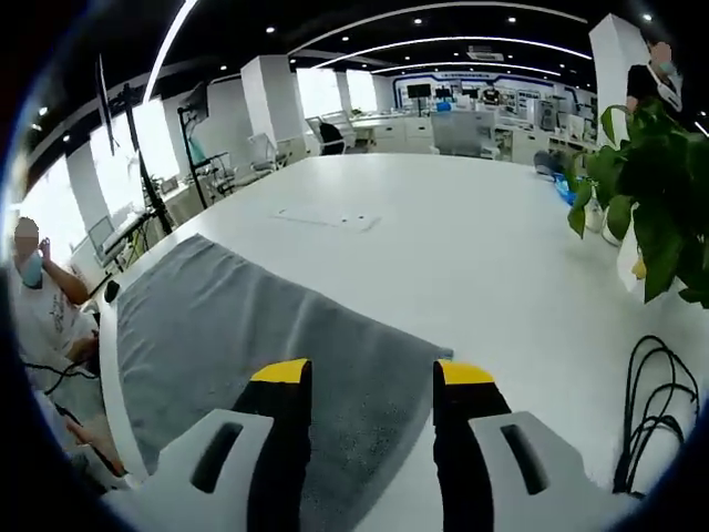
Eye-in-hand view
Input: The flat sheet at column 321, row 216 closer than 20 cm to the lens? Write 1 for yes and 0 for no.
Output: 0
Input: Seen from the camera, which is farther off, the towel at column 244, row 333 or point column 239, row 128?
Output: Point column 239, row 128.
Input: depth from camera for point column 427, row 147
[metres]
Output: 2.299 m.
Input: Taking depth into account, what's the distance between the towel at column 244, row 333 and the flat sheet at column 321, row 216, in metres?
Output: 0.301 m.
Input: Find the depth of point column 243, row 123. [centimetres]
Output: 392.6 cm.
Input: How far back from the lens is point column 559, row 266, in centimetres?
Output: 25.9 cm.
